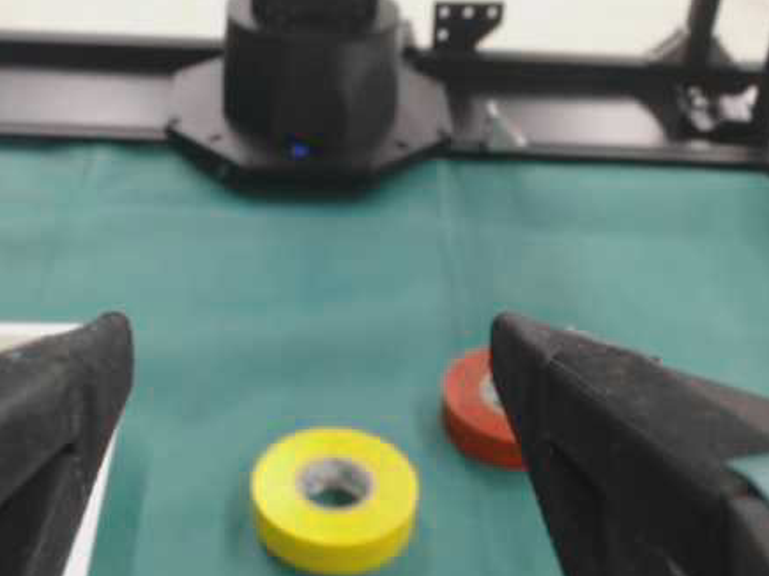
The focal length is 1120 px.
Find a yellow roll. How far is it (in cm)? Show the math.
Position in the image: (333, 488)
Endpoints: (253, 501), (416, 501)
Apparent size = 416 − 253 = 163 px
Actual size ≈ 7.3 cm
Depth = focal length × actual size ÷ apparent size = 1120 × 7.3 ÷ 163 = 50.2 cm
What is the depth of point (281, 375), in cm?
60.2
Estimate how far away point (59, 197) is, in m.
0.748
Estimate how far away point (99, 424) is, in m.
0.146
